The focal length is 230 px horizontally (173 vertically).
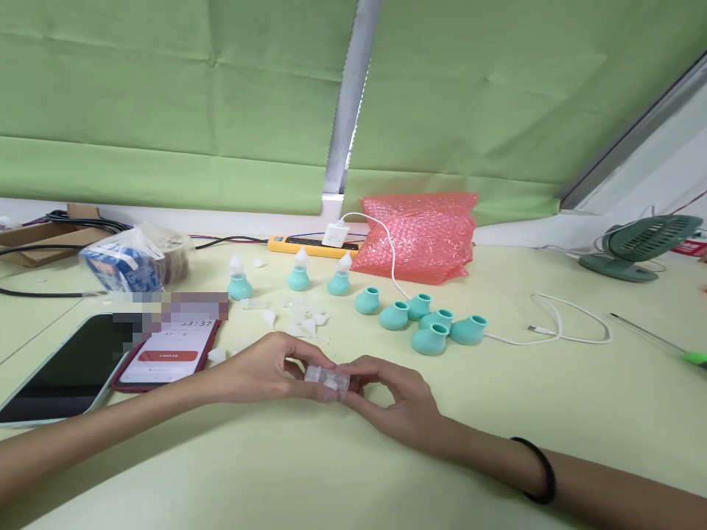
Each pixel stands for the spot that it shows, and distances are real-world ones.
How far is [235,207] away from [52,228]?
1.217 feet

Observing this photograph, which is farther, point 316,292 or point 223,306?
point 316,292

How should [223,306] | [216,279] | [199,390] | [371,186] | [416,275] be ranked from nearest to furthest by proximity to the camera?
[199,390] < [223,306] < [216,279] < [416,275] < [371,186]

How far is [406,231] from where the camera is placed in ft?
1.567

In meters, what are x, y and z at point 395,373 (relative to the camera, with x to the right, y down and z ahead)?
(0.033, 0.118, 0.201)

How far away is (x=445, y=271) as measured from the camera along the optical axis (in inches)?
18.91

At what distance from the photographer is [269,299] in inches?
13.82

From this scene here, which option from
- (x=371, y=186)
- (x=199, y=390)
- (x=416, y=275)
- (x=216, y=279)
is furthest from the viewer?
(x=371, y=186)

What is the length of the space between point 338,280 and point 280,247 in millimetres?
196

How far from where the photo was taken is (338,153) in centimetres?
54.8

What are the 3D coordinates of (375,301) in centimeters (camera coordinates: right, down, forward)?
(3.0, 7.2, 36.3)

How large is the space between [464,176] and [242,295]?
552 mm

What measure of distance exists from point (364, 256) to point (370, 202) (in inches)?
6.74

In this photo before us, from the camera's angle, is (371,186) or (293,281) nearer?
(293,281)

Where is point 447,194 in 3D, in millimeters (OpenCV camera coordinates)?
(192, -196, 549)

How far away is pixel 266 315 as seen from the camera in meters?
0.318

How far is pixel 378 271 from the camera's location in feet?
1.569

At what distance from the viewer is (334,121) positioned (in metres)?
0.487

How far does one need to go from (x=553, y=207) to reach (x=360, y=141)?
24.26 inches

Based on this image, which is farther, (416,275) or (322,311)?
(416,275)

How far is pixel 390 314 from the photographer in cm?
34.6

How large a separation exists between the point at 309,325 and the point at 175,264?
23.5 centimetres

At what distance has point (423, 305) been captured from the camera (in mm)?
367
